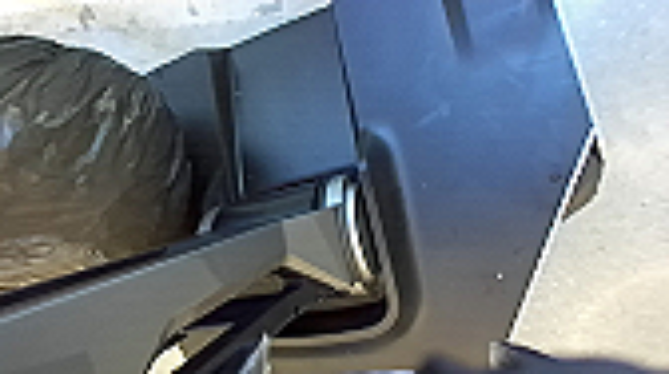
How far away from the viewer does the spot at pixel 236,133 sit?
The estimated depth of the spot at pixel 236,133 from the camera is 19.4 in.

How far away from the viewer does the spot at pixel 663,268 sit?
The estimated depth of the spot at pixel 663,268 from the camera is 22.2 in.

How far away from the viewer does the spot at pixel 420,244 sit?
The estimated depth of the spot at pixel 420,244 from the camera is 14.9 in.

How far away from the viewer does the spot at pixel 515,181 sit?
The estimated depth of the spot at pixel 515,181 from the camera is 14.2 in.

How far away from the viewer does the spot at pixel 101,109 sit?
The estimated depth of the spot at pixel 101,109 from the camera is 12.9 in.

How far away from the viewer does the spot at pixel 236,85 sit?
The estimated depth of the spot at pixel 236,85 from the camera is 20.0 in.

